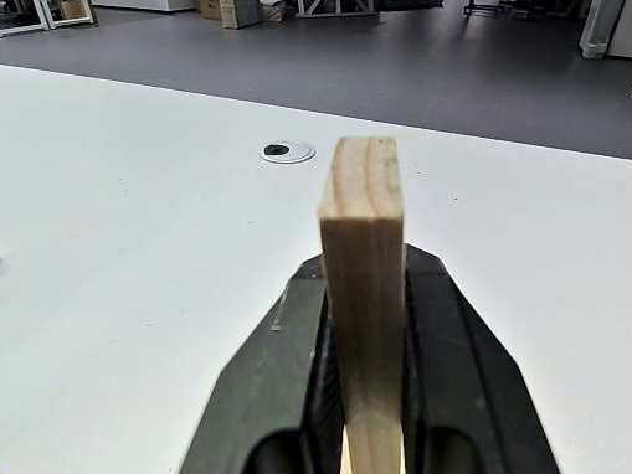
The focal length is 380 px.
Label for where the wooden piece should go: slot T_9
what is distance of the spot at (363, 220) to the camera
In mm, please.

57 mm.

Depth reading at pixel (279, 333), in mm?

66 mm.

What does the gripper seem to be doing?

Holding a wooden block

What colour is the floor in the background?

Dark grey

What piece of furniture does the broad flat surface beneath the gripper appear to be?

Table

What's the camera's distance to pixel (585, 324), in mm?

195 mm.

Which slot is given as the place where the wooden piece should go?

Slot T_9

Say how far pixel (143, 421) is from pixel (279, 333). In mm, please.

142 mm.

